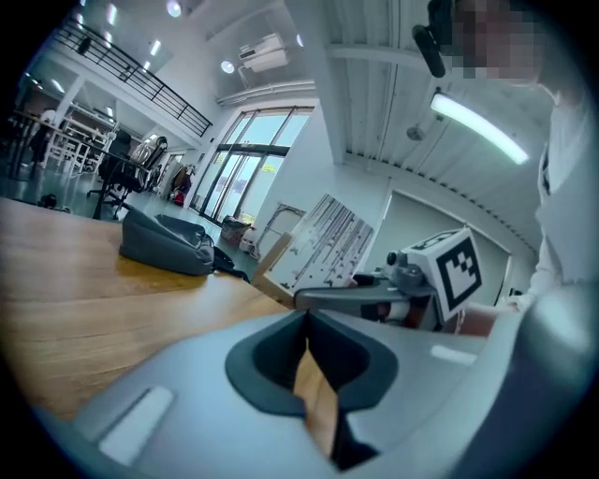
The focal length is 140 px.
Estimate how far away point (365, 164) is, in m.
2.353
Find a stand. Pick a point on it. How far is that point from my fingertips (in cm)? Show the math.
Where the fingertips would meet: pixel (312, 305), depth ≈ 11.0 cm
Stand: pixel (317, 242), depth ≈ 15.7 cm
Ahead = object depth - fingertip depth = 15.7 - 11.0 = 4.7 cm
Right of the fingertips ≈ 0.9 cm
Down from the fingertips ≈ -5.0 cm
Distance = √(ahead² + right² + down²) = √(4.7² + 0.9² + (-5.0)²) = 6.9 cm
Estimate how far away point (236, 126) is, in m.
4.033
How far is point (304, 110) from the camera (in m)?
3.236
